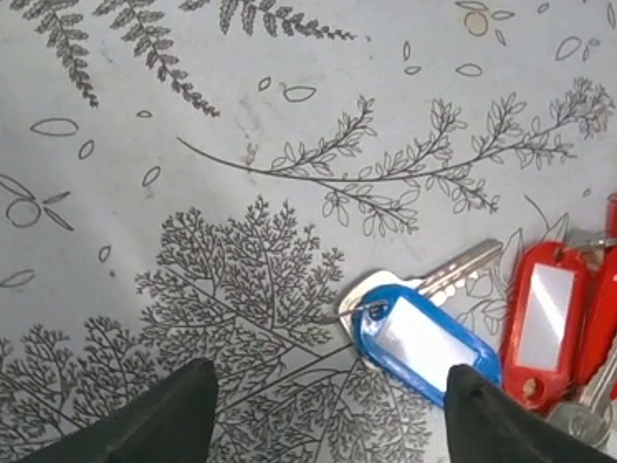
If this photo were mirrored by mistake, on which side of the blue tag seen at 406,333 would the red-tagged key seen at 550,296 appear, left or right? Left
If this image were spun half a turn, would the gripper appear left of the red-tagged key seen at 550,296? No
